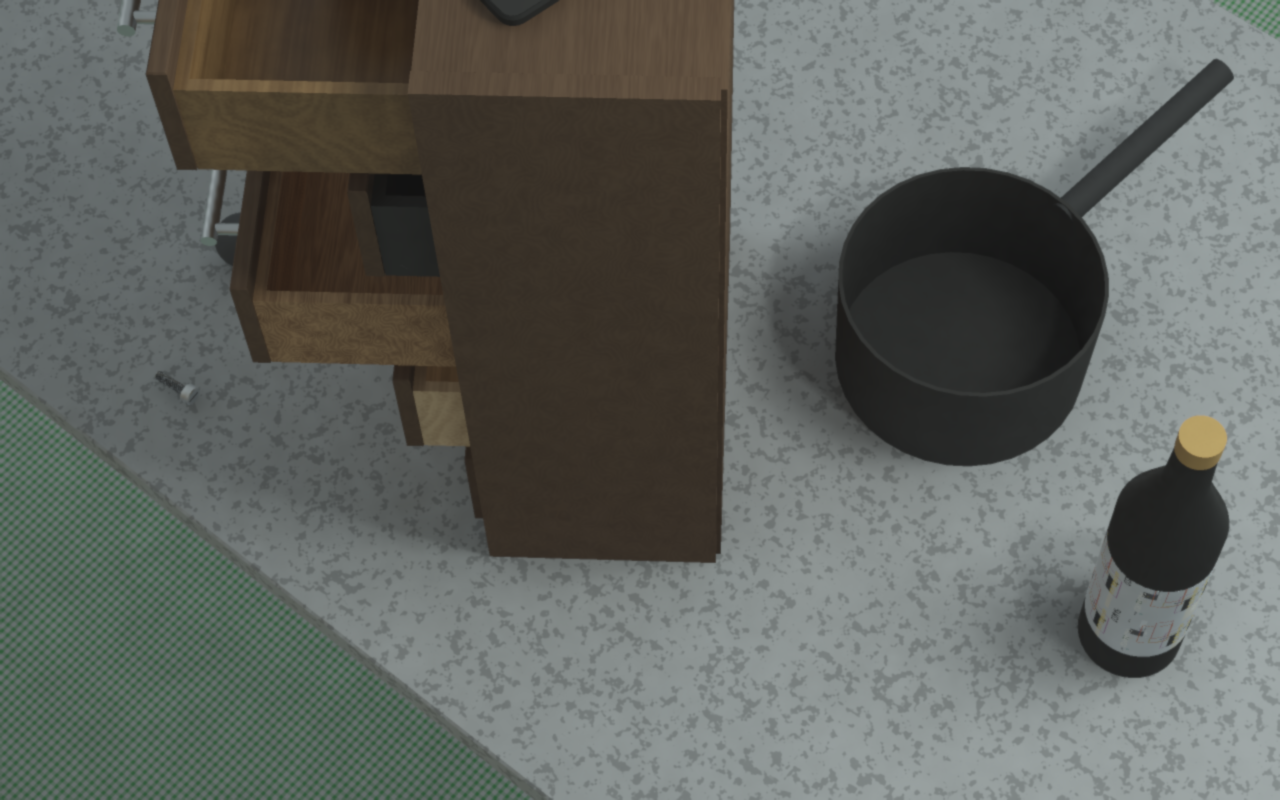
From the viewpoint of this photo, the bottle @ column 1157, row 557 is one hundred sixty-one centimetres away.
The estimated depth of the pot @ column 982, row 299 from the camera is one hundred ninety-three centimetres.
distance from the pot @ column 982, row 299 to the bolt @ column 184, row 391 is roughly sixty-three centimetres
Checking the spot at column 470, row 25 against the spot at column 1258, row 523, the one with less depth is the spot at column 470, row 25.
